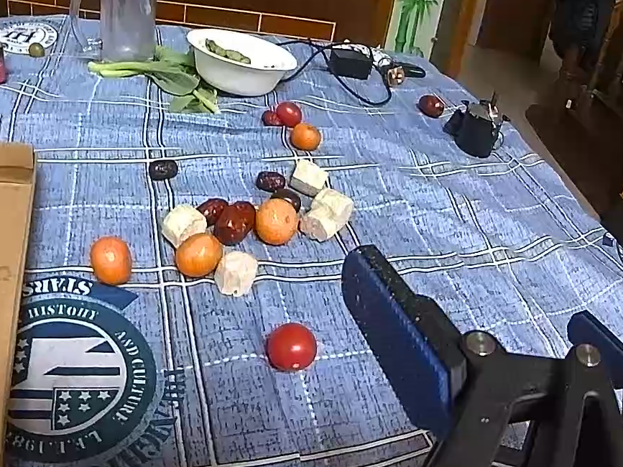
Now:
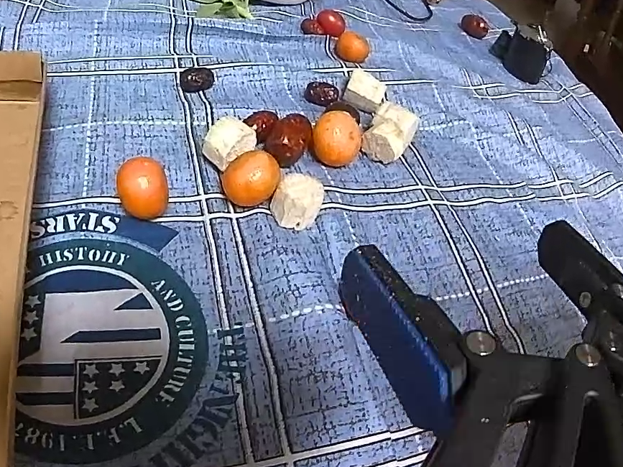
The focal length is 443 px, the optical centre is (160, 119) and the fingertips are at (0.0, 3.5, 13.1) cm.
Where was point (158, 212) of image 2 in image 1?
[122, 280]
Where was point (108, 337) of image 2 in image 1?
[79, 372]
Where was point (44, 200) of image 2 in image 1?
[33, 266]
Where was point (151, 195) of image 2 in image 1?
[117, 267]
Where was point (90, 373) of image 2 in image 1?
[65, 398]
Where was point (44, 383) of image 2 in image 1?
[29, 403]
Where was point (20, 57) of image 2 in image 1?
[16, 146]
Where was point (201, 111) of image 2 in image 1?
[164, 197]
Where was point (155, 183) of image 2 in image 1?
[120, 257]
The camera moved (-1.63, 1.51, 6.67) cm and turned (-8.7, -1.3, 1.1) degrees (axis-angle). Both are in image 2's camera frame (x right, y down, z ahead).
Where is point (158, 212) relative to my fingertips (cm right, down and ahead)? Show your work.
Match in image 1: (122, 280)
Lens distortion: too large to triangulate
Estimated depth ≈ 23.3 cm
Right of the camera = (x − centre x) × depth ÷ focal length = (158 − 160) × 23.3 ÷ 443 = -0.1 cm
Down from the camera = (y − centre y) × depth ÷ focal length = (212 − 119) × 23.3 ÷ 443 = 4.9 cm
From the fingertips = (right, down, depth) − fingertips = (-0.1, 4.9, 23.3) − (0.0, 3.5, 13.1) = (-0.1, 1.4, 10.2) cm
Between the fingers? no
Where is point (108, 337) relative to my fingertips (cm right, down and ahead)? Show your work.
Match in image 1: (79, 372)
Lens distortion: too large to triangulate
Estimated depth ≈ 18.3 cm
Right of the camera ≈ -2.4 cm
Down from the camera ≈ 9.9 cm
From the fingertips = (right, down, depth) − fingertips = (-2.4, 9.9, 18.3) − (0.0, 3.5, 13.1) = (-2.4, 6.4, 5.2) cm
Between the fingers? no
